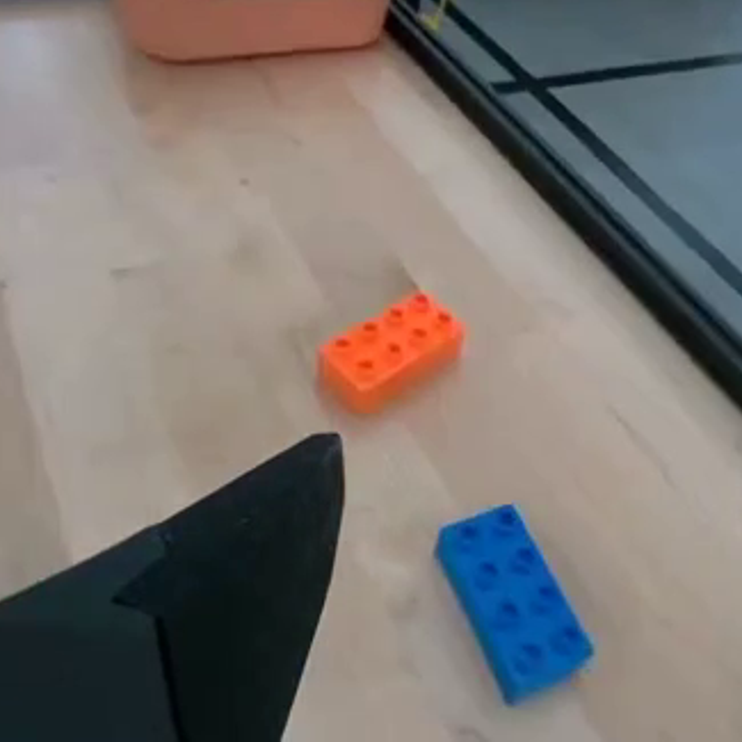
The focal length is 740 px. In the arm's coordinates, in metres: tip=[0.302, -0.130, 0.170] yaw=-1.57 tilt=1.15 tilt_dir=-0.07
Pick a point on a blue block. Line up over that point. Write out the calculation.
Blue block: at (517, 608)
Where the gripper would land: below the picture
Offset right in the picture ≈ 0.027 m
Offset up in the picture ≈ 0.050 m
Picture right, in the arm's axes = (cos(yaw), sin(yaw)) = (cos(-1.57), sin(-1.57)) = (0.001, -1.000)
Picture up, in the arm's axes = (-sin(yaw), cos(yaw)) = (1.000, 0.001)
Move = offset right × picture right + offset up × picture up = 0.027 × (0.001, -1.000) + 0.050 × (1.000, 0.001) = (0.050, -0.027) m
Target = tip + move = (0.302, -0.130) + (0.050, -0.027) = (0.352, -0.157) m
Length of the move = √(0.050² + (-0.027)²) = 0.057 m
Lined up before the move (within 0.02 m)? 0.057 ≥ 0.02, so no
